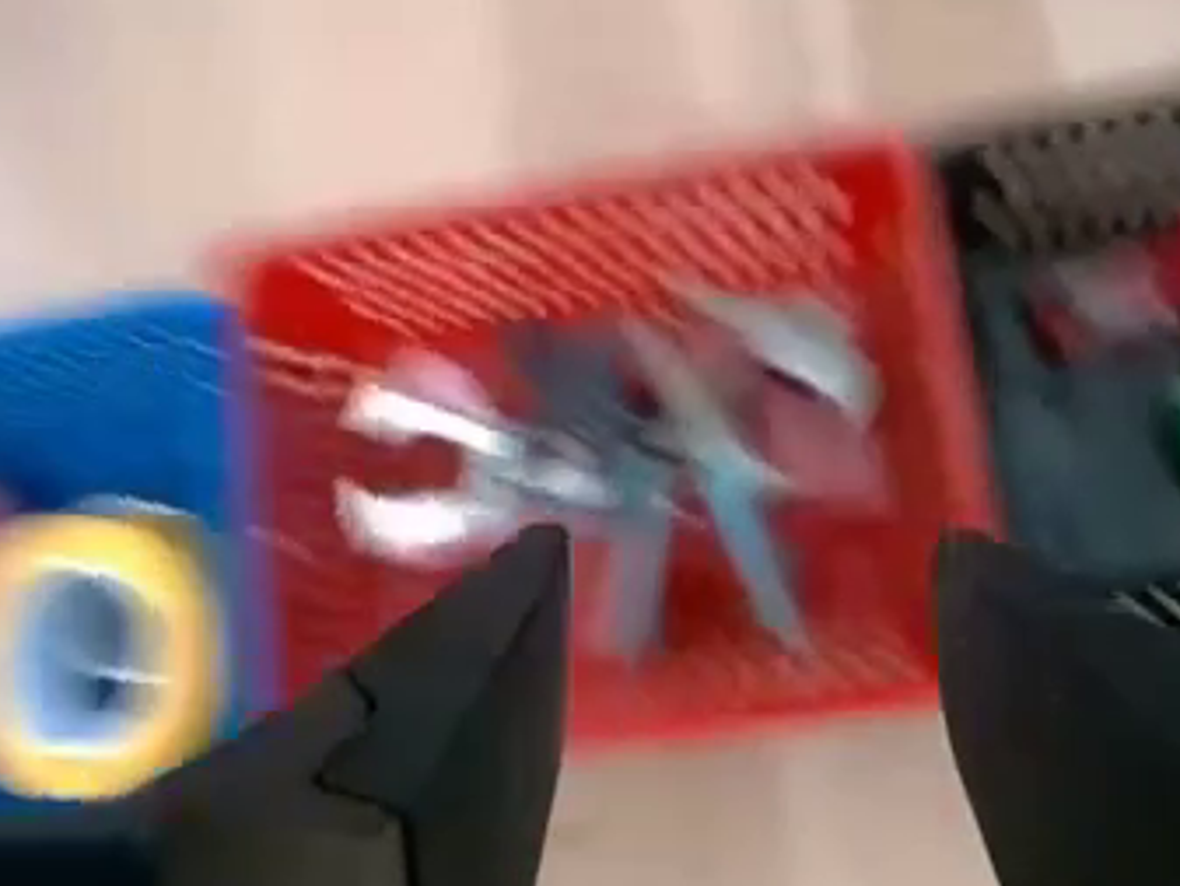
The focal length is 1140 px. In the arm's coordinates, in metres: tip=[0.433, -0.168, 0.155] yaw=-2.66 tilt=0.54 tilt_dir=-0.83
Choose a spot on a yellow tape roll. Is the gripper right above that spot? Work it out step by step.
Yellow tape roll: at (68, 649)
Where the gripper would land: (800, 576)
Offset right in the image ≈ -0.159 m
Offset up in the image ≈ -0.016 m
Image right, in the arm's axes = (cos(yaw), sin(yaw)) = (cos(-2.66), sin(-2.66)) = (-0.886, -0.463)
Image up, in the arm's axes = (-sin(yaw), cos(yaw)) = (0.463, -0.886)
Move = offset right × image right + offset up × image up = -0.159 × (-0.886, -0.463) + (-0.016) × (0.463, -0.886) = (0.133, 0.088) m
Goal = tip + move = (0.433, -0.168) + (0.133, 0.088) = (0.566, -0.080) m
Length of the move = √(0.133² + 0.088²) = 0.159 m
Lined up (within 0.02 m)? 0.159 ≥ 0.02, so no
